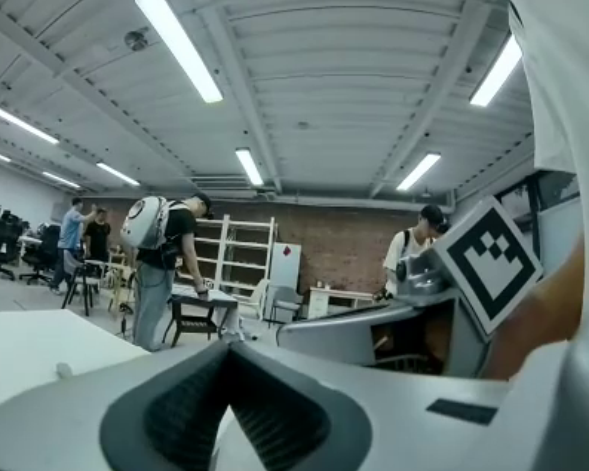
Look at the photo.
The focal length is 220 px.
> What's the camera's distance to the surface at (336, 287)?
Measured from the camera, the surface at (336, 287) is 4735 millimetres away.
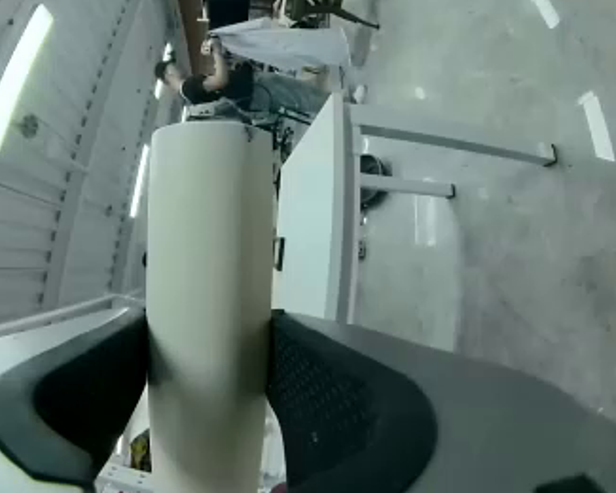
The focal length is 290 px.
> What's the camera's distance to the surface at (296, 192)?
Measured from the camera, the surface at (296, 192) is 854 millimetres away.
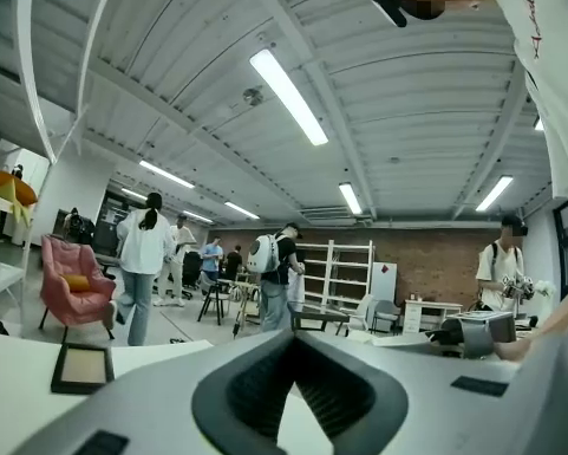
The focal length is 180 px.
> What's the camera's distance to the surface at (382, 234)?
Measured from the camera, the surface at (382, 234) is 4171 millimetres away.
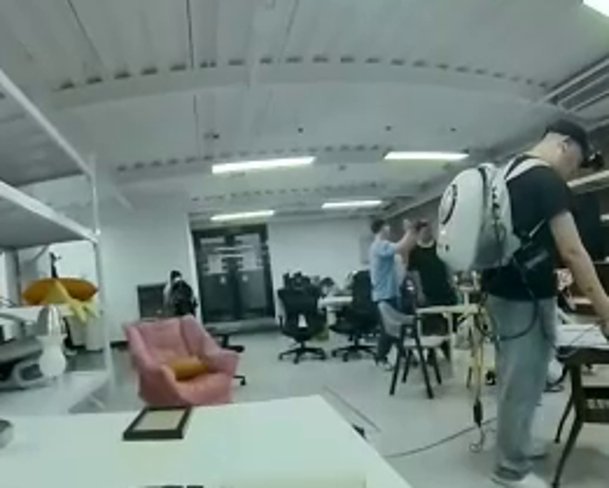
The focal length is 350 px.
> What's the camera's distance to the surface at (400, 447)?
Measured from the camera, the surface at (400, 447) is 1900 millimetres away.
